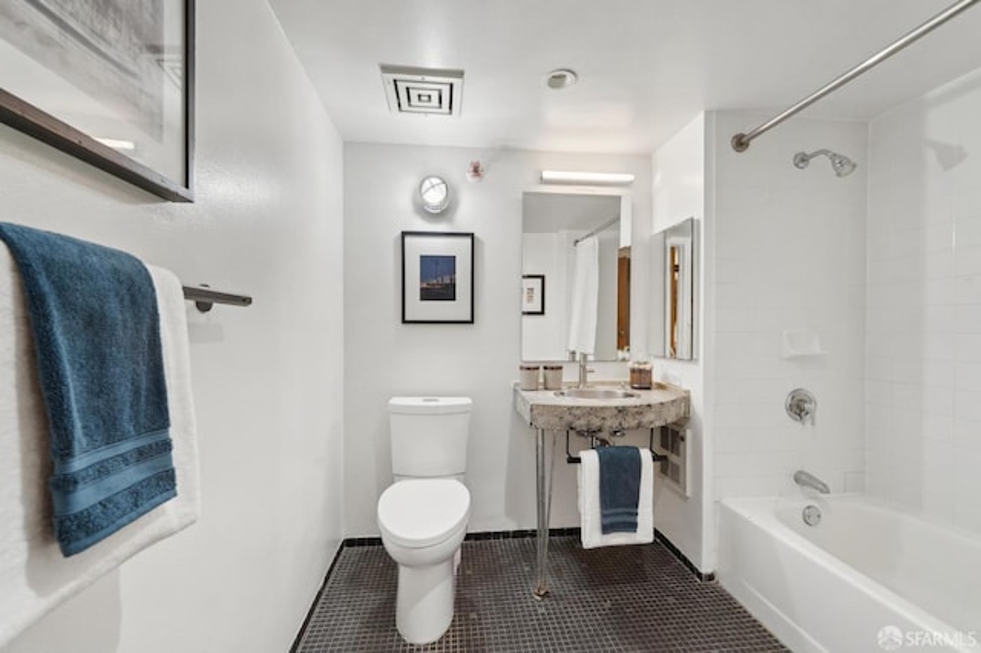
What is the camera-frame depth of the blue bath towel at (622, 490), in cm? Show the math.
Opposite edges: (618, 445), (622, 533)
True span parallel to the image plane ≈ 38.9 cm
Apparent span = √((622 - 618)² + (533 - 445)²) = 88 px
Focal length ≈ 430 px
Distance = focal length × true span / apparent span = 430 × 38.9 / 88 = 190.1 cm
